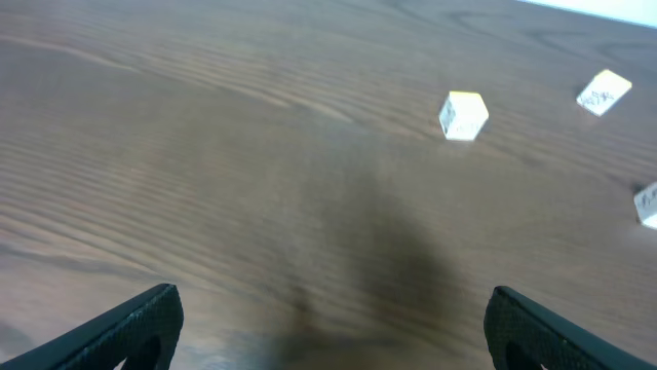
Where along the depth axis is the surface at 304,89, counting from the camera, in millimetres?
337 millimetres
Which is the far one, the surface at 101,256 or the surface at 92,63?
the surface at 92,63
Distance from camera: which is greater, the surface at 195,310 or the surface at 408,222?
the surface at 408,222
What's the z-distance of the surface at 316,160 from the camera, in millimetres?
286 millimetres
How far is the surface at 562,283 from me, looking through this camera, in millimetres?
241 millimetres
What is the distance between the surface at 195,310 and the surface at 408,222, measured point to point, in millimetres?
162 millimetres
